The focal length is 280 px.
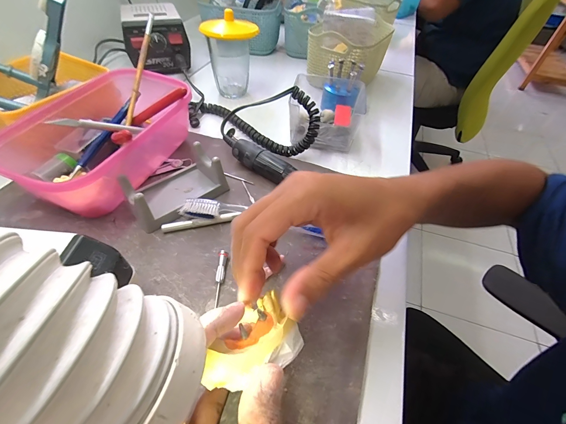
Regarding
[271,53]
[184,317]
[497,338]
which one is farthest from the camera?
[497,338]

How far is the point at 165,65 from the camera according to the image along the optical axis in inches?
19.66

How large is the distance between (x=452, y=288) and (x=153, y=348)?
1183mm

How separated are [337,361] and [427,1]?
1191mm

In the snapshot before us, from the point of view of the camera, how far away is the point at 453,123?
1.203 metres

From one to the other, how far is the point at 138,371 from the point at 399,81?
63.4cm

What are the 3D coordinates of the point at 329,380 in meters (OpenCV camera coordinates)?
(0.033, 0.119, 0.197)

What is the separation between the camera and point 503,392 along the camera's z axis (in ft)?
1.250

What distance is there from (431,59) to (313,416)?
1368mm

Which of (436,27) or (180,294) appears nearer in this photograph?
(180,294)

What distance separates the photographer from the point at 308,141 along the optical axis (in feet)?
1.148

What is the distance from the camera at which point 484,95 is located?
1.073 metres

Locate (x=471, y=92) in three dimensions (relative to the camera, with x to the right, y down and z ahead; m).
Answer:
(0.716, -0.455, 1.065)

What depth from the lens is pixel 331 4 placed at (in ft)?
1.755

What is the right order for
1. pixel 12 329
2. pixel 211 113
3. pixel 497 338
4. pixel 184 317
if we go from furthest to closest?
pixel 497 338
pixel 211 113
pixel 184 317
pixel 12 329

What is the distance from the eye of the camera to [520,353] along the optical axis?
0.961 metres

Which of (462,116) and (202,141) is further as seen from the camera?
(462,116)

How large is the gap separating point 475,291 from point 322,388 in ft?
3.515

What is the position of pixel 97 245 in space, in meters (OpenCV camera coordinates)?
(-0.127, 0.023, 0.191)

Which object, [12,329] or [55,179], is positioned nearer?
[12,329]

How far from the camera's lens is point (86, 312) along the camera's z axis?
87 millimetres

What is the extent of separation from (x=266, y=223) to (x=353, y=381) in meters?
0.131

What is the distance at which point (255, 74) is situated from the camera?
1.739 ft
